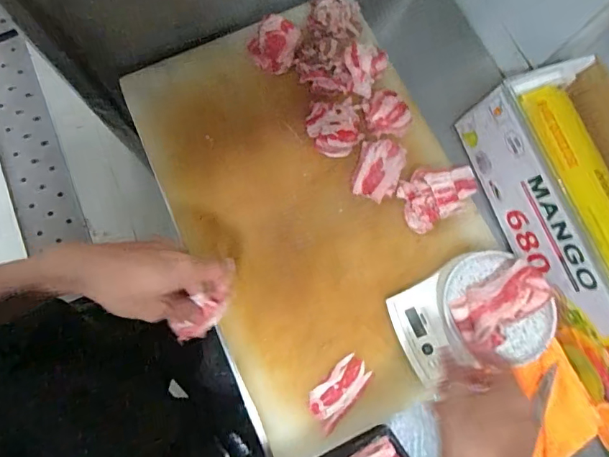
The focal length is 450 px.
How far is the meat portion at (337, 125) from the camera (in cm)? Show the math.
Opposite edges: (335, 100), (334, 158)
Real size ≈ 8.5 cm
Size in pixels = sqrt((335 - 334)^2 + (158 - 100)^2) = 58 px
Distance from the camera = focal length * real size / size in pixels = 450 * 8.5 / 58 = 65.9 cm
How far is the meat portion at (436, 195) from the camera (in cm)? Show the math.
Opposite edges: (403, 217), (471, 169)
Real size ≈ 11.6 cm
Size in pixels = sqrt((471 - 403)^2 + (217 - 169)^2) = 83 px
Distance from the camera = focal length * real size / size in pixels = 450 * 11.6 / 83 = 62.9 cm
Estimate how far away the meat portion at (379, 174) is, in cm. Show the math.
Opposite edges: (390, 137), (372, 201)
Real size ≈ 9.4 cm
Size in pixels = sqrt((390 - 372)^2 + (201 - 137)^2) = 66 px
Distance from the camera = focal length * real size / size in pixels = 450 * 9.4 / 66 = 64.1 cm
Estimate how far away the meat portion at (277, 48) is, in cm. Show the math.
Opposite edges: (289, 18), (261, 69)
Real size ≈ 8.8 cm
Size in pixels = sqrt((289 - 261)^2 + (69 - 18)^2) = 58 px
Distance from the camera = focal length * real size / size in pixels = 450 * 8.8 / 58 = 68.3 cm
